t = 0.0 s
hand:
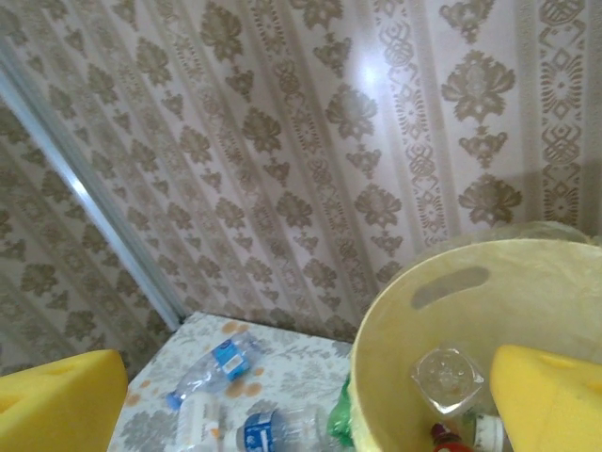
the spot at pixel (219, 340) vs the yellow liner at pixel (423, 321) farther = spot at pixel (219, 340)
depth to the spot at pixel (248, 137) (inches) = 21.4
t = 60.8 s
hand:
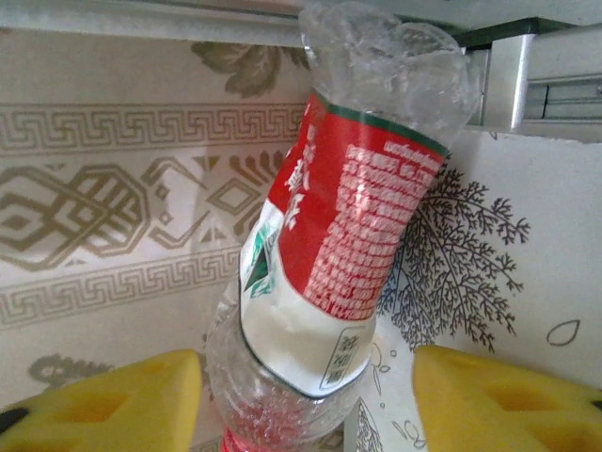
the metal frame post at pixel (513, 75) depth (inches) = 3.4
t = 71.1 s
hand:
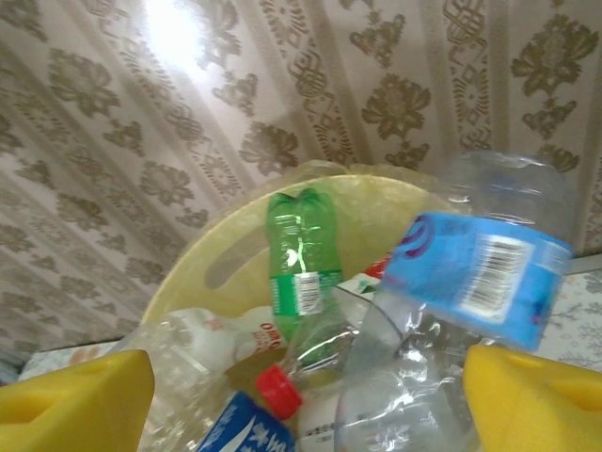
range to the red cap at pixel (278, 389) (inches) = 8.8
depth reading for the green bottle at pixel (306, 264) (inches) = 11.1
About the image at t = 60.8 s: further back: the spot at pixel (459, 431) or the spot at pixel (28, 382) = spot at pixel (28, 382)
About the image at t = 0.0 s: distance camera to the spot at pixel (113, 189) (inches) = 31.3
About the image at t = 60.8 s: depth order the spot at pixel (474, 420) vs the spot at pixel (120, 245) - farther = spot at pixel (120, 245)
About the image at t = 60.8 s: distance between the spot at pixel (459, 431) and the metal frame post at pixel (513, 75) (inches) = 3.1
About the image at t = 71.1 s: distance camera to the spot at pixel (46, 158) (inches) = 16.9
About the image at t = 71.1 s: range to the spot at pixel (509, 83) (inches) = 13.6
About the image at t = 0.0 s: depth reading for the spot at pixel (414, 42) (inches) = 14.7
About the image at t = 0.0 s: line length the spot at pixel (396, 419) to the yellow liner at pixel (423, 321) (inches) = 4.0
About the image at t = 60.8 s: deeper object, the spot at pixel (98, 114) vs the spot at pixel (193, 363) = spot at pixel (98, 114)
